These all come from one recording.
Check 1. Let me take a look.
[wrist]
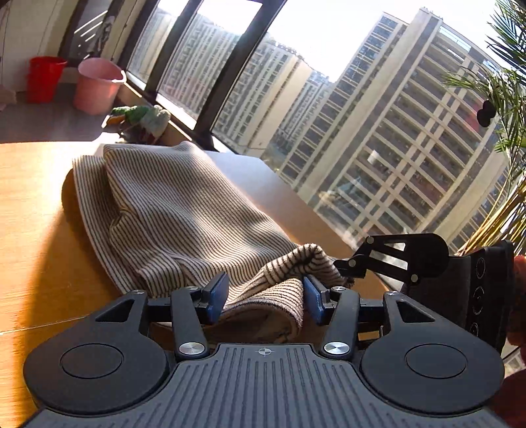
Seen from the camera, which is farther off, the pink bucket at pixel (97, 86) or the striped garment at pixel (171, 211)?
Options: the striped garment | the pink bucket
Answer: the pink bucket
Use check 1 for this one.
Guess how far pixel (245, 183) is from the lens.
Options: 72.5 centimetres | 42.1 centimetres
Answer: 42.1 centimetres
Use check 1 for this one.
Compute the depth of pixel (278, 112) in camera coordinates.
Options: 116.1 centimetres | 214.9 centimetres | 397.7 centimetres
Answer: 116.1 centimetres
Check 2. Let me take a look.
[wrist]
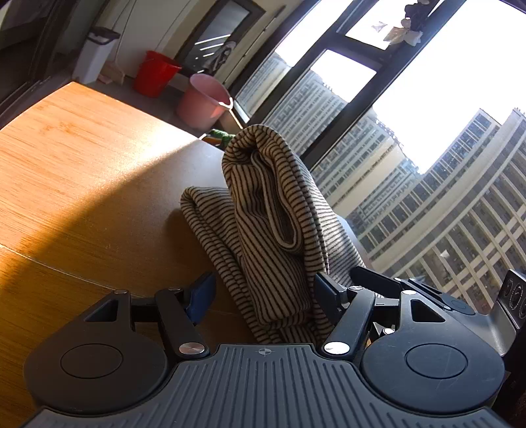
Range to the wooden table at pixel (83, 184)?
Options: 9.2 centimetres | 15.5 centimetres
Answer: 15.5 centimetres
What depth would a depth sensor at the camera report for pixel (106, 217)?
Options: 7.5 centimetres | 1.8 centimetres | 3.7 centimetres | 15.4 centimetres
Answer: 15.4 centimetres
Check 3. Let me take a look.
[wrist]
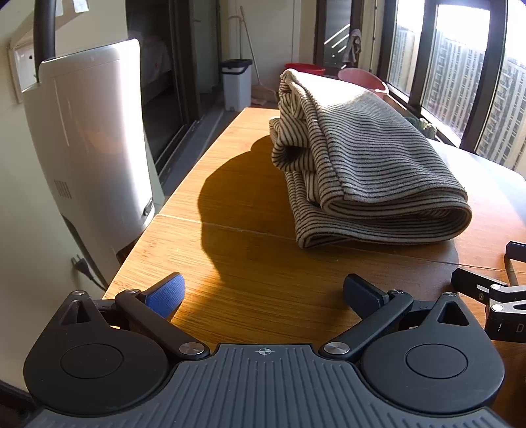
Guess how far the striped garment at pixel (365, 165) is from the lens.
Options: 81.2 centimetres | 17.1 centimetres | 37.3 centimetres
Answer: 17.1 centimetres
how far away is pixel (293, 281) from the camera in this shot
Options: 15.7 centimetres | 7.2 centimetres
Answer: 15.7 centimetres
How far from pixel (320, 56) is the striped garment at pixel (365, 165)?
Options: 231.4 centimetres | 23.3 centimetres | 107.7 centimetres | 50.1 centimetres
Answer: 231.4 centimetres
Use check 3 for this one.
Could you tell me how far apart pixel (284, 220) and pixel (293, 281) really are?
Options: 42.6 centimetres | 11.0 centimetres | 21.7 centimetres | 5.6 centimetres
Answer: 5.6 centimetres
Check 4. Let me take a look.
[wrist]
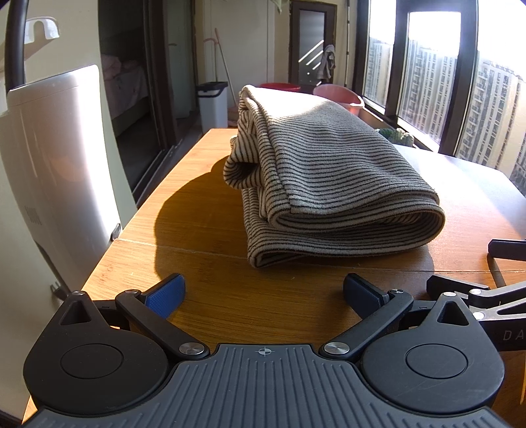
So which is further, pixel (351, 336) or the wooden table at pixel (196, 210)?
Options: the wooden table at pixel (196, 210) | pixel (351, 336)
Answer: the wooden table at pixel (196, 210)
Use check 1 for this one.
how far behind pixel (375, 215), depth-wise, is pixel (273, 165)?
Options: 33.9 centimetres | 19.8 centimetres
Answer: 19.8 centimetres
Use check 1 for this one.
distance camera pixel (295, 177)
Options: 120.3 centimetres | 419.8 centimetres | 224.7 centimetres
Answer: 120.3 centimetres
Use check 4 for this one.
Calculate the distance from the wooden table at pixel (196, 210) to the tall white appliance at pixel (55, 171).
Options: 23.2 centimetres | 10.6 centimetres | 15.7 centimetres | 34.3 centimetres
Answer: 15.7 centimetres
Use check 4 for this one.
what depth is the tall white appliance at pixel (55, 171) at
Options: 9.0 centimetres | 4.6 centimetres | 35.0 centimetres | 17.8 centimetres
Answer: 17.8 centimetres
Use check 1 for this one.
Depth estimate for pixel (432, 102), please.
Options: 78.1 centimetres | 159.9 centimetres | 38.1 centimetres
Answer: 78.1 centimetres
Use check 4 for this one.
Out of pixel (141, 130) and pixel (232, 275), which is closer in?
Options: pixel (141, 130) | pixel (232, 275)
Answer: pixel (232, 275)
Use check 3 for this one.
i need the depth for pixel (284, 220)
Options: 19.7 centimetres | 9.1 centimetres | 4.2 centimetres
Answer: 19.7 centimetres
